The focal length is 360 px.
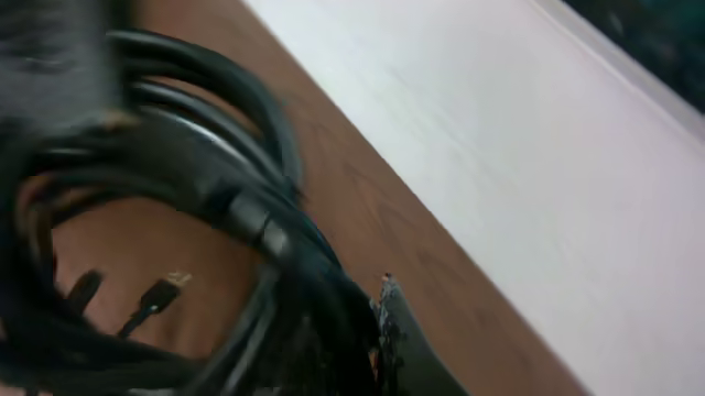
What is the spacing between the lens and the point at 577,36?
493 millimetres

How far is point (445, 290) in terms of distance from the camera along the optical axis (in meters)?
0.59

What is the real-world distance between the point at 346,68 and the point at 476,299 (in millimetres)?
499

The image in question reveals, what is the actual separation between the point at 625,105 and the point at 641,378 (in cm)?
42.8

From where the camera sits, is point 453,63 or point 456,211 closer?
point 453,63

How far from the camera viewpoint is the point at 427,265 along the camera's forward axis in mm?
604

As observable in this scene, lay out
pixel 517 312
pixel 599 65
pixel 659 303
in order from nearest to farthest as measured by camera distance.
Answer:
pixel 599 65
pixel 659 303
pixel 517 312

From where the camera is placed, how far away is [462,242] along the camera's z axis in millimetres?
673

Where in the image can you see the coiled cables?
(176, 154)

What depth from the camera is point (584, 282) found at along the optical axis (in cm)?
56.5

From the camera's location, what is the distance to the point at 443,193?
66.7 centimetres

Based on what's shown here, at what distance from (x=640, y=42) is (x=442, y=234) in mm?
404

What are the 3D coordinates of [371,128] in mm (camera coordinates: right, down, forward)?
(45, -136, 719)

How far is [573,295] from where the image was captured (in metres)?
0.58

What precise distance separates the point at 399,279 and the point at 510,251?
0.717ft

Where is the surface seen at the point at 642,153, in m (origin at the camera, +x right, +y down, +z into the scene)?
(0.395, -0.057, 0.476)

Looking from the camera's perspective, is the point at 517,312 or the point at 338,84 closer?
the point at 517,312

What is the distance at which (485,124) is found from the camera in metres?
0.59
